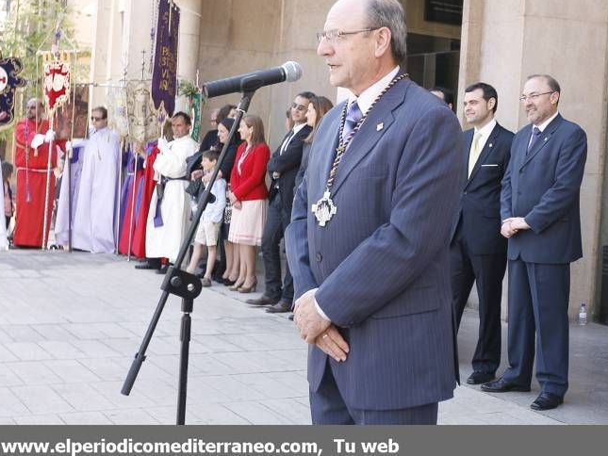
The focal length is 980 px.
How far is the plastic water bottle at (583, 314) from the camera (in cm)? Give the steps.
Edge pixels: (582, 302), (582, 325)
Real span: about 22.5 cm
Span in pixels = 325 - 302 = 23 px
Distance = focal length * real span / span in pixels = 980 * 22.5 / 23 = 958.7 cm
